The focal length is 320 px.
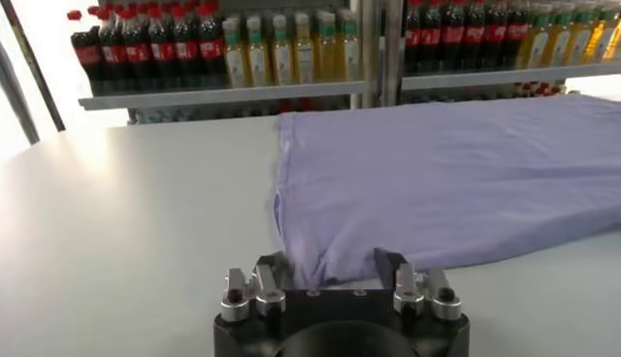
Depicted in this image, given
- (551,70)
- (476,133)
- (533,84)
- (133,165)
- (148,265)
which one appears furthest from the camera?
(533,84)

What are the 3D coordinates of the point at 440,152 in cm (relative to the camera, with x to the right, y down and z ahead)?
(15.6, -3.7, 38.3)

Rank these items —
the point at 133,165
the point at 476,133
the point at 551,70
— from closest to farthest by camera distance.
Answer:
1. the point at 133,165
2. the point at 476,133
3. the point at 551,70

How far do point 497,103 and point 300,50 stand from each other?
0.619 meters

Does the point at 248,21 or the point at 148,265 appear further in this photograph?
the point at 248,21

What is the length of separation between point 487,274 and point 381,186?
13.0 centimetres

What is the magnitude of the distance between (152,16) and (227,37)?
220 mm

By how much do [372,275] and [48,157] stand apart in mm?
441

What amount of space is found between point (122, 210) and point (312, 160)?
0.669ft

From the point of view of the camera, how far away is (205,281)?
0.225 metres

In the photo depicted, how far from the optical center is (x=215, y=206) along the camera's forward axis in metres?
0.306

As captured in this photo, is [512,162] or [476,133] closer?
[512,162]

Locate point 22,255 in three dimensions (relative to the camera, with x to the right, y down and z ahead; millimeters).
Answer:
(-233, 58, 257)

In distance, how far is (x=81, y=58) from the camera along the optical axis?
0.926m

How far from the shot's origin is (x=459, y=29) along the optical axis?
0.990 metres

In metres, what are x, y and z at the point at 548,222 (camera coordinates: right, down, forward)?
(0.185, 0.030, 0.246)

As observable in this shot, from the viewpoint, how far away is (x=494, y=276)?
21.8cm

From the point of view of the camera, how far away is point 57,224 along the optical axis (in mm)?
291

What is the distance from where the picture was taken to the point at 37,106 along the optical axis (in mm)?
1577

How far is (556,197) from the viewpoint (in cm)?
29.4

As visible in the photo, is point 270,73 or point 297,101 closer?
point 270,73

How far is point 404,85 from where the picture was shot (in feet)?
3.366

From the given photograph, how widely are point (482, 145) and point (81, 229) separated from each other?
1.450 ft
